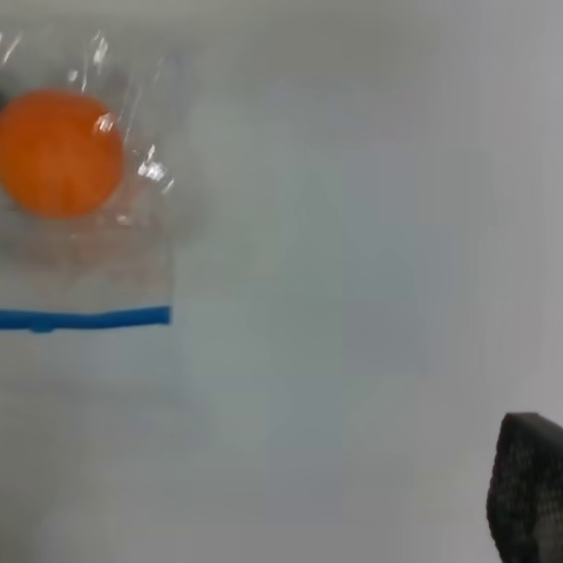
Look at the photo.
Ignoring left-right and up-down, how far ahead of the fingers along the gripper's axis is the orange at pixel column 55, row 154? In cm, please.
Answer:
30.7 centimeters along the approach axis.
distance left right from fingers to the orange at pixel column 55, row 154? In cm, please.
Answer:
Estimate: 7.2 centimeters left.
